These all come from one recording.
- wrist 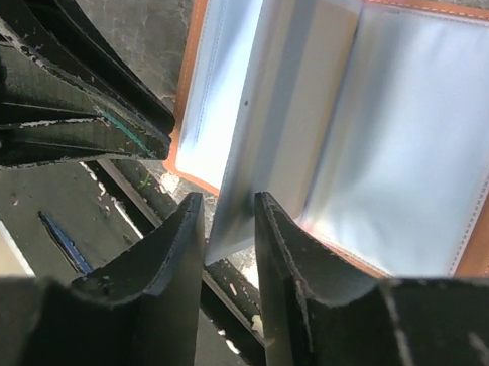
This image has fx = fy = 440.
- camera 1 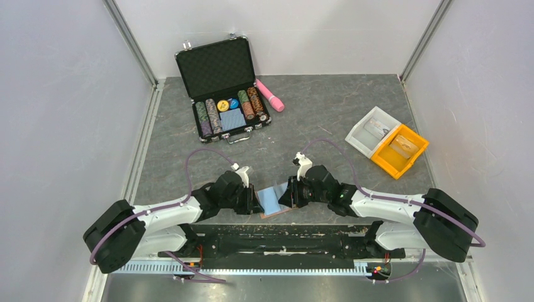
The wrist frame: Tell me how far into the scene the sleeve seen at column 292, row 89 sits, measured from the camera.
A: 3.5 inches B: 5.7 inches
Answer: B
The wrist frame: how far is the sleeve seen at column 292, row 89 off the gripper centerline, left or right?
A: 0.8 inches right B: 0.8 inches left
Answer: A
